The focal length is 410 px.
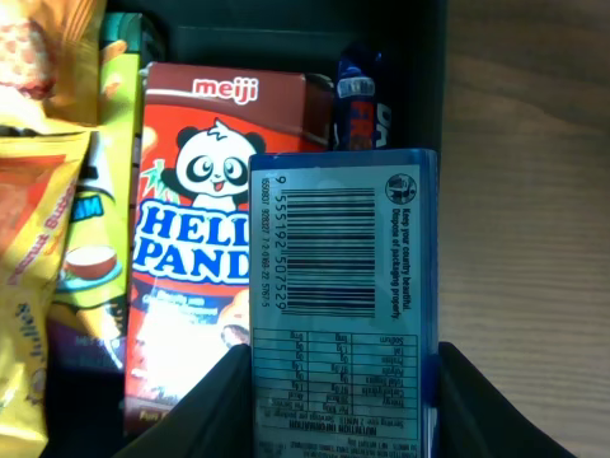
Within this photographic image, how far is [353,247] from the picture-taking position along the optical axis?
77 millimetres

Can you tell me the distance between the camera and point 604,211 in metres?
0.190

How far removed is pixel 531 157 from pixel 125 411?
20.7 centimetres

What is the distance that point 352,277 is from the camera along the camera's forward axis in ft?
0.251

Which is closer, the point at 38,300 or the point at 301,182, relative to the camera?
the point at 301,182

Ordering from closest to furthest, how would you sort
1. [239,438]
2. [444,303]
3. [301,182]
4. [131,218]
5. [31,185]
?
[239,438], [301,182], [31,185], [131,218], [444,303]

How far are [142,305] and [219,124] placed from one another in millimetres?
71

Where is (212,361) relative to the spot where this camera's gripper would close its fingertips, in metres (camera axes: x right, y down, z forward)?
(-0.041, 0.014, 0.059)

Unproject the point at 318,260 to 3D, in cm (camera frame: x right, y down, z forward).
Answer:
(0.3, 0.6, 7.9)

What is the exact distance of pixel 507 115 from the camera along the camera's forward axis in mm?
191

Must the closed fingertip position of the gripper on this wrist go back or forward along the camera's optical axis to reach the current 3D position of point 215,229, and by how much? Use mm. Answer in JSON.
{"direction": "forward", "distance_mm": 57}

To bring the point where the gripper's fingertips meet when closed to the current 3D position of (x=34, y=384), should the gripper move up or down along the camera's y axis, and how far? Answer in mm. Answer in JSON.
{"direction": "down", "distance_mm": 19}

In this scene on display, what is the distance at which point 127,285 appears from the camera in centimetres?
17.4

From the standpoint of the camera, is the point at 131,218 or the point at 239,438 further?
the point at 131,218

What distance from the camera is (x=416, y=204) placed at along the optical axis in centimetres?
7.5

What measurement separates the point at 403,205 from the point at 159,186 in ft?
0.343

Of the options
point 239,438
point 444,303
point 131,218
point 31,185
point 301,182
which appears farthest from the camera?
point 444,303

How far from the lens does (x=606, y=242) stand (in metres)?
0.190

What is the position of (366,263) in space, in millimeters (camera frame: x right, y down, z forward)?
(12, 7, 76)

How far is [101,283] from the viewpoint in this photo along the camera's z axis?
6.74 inches

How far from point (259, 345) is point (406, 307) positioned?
0.095 feet

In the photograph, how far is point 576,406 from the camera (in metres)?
0.194

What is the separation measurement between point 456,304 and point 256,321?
0.144 m

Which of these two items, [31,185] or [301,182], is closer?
[301,182]

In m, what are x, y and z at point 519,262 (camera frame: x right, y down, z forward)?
(0.105, 0.017, 0.194)

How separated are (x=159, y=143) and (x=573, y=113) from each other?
18.8 centimetres

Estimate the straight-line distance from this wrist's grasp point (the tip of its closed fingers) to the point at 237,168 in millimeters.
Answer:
86
